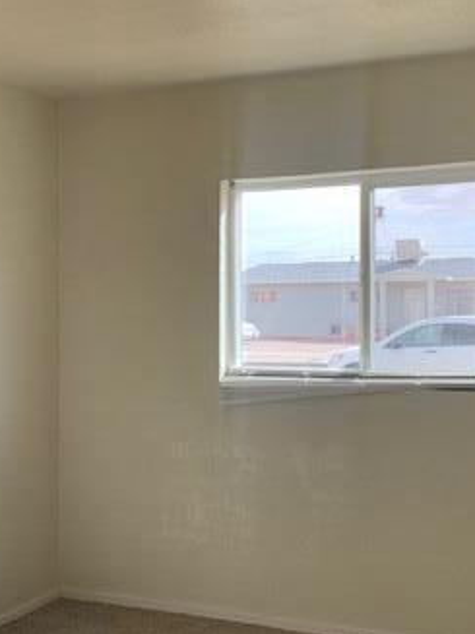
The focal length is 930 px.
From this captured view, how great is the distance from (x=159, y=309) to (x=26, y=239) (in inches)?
27.3

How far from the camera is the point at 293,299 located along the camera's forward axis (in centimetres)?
412

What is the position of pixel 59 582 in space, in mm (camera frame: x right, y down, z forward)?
(-871, 1299, 4548)

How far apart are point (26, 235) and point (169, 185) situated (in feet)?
2.30

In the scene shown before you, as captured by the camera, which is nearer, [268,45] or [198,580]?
[268,45]

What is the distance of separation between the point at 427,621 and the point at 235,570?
0.87 m

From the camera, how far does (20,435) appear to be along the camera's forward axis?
169 inches

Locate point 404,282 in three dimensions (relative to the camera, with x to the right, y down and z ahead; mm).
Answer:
(696, -145, 3887)

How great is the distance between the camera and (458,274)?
3.80m

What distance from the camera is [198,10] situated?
3146 millimetres

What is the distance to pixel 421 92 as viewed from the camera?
3804 millimetres

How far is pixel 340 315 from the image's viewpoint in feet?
13.2

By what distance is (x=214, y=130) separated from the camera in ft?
13.7

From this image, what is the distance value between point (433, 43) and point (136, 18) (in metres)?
1.15

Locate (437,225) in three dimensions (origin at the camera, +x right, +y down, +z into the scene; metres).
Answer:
(0.82, -0.38, 3.85)

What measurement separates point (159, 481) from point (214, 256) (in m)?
1.07

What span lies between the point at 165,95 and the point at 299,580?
7.37ft

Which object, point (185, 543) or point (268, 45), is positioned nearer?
point (268, 45)

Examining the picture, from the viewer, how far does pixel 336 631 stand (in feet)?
13.0

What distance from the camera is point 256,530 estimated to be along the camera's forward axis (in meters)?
4.11
